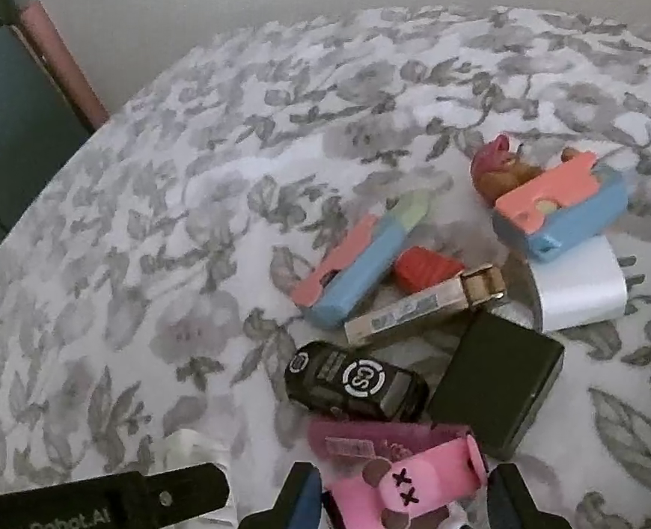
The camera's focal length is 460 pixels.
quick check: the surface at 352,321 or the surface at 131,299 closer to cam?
It's the surface at 352,321.
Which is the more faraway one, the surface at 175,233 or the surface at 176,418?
That would be the surface at 175,233.
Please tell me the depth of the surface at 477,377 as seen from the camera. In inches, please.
6.8 in.
